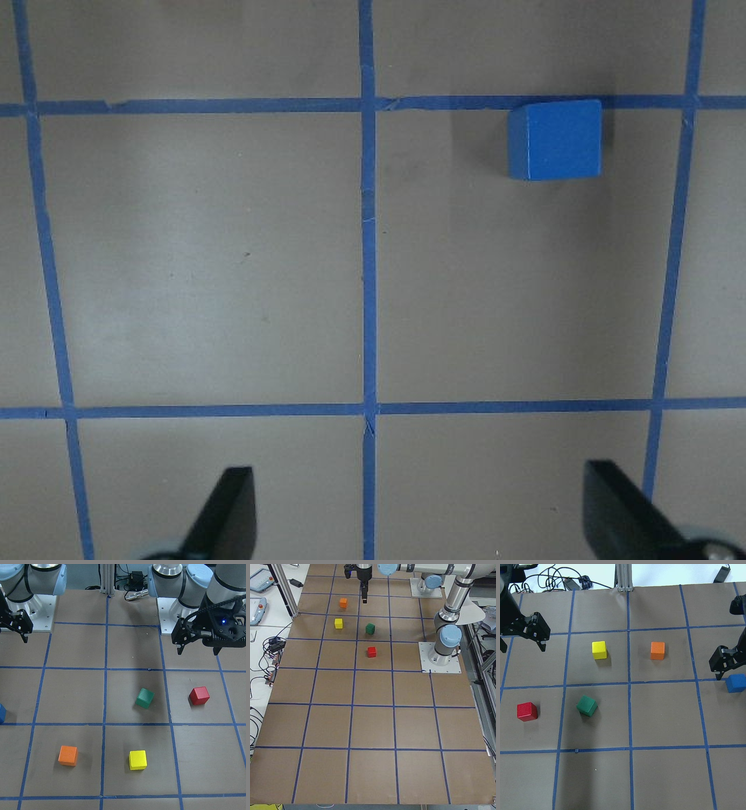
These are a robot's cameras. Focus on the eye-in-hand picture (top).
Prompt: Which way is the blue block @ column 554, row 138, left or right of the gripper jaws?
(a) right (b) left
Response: (a) right

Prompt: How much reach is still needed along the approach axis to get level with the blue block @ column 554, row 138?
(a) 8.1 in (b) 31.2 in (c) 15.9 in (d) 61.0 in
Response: (a) 8.1 in

